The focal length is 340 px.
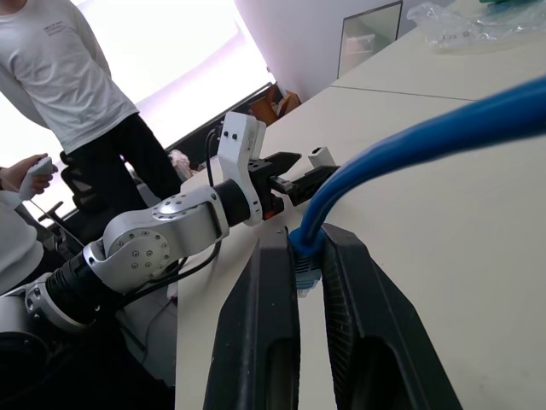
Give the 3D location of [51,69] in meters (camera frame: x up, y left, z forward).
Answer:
(0.424, 0.680, 1.049)

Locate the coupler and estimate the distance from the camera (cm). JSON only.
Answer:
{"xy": [319, 155], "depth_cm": 36.9}

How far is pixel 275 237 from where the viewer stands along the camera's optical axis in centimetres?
8.5

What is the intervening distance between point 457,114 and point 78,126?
1297mm

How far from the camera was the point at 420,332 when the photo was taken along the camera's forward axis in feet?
0.204

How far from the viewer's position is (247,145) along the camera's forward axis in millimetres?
326

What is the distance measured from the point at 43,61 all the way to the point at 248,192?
3.481 ft

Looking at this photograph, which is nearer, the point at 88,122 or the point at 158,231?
the point at 158,231

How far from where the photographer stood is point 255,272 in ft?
0.237

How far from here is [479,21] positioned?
520mm

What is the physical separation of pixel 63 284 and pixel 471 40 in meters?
0.593

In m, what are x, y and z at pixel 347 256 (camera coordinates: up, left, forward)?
(-0.012, -0.018, 0.076)

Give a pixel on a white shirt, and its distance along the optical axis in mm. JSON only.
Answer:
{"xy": [56, 60], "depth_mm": 1048}

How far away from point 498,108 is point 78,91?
4.231ft

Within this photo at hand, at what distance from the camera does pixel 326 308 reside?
0.250 ft

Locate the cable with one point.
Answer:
[409, 145]

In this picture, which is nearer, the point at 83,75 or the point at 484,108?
the point at 484,108

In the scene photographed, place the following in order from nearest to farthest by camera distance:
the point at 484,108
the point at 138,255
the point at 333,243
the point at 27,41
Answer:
the point at 484,108
the point at 333,243
the point at 138,255
the point at 27,41

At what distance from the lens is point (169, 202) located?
33.4 cm

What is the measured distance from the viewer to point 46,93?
1073 mm
